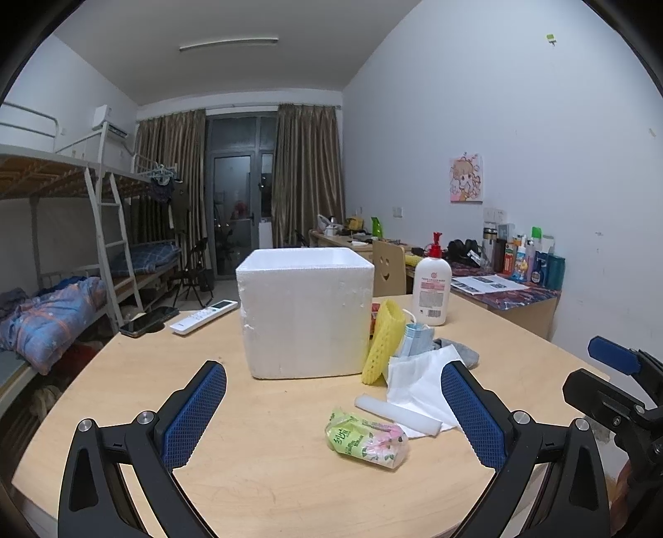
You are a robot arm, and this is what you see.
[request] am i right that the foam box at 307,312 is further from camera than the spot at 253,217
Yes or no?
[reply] No
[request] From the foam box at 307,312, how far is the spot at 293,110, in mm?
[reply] 3979
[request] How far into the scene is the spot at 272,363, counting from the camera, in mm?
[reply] 330
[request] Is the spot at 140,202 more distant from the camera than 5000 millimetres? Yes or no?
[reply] No
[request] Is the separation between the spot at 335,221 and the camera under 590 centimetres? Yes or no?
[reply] Yes
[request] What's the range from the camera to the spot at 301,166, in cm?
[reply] 343.9
